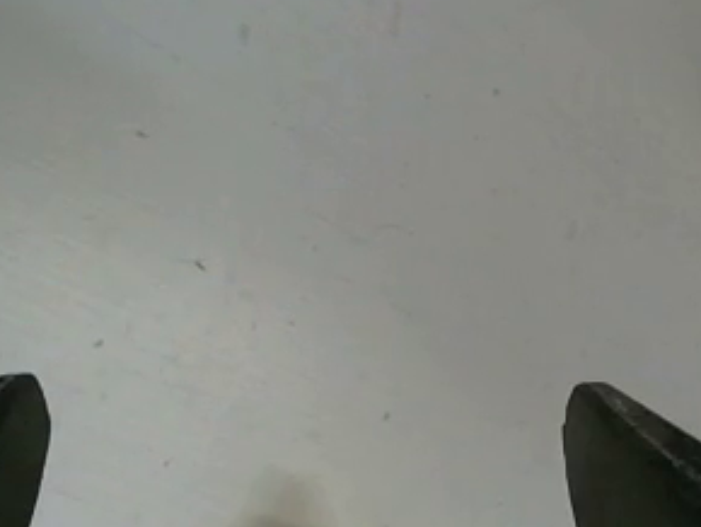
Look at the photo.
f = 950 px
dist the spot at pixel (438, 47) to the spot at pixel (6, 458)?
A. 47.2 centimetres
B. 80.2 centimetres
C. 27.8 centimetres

C.

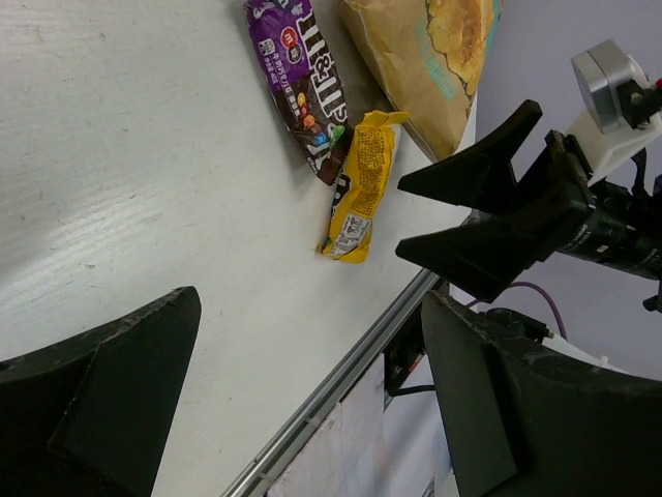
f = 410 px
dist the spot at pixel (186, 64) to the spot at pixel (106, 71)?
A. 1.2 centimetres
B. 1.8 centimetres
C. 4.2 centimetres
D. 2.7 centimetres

C.

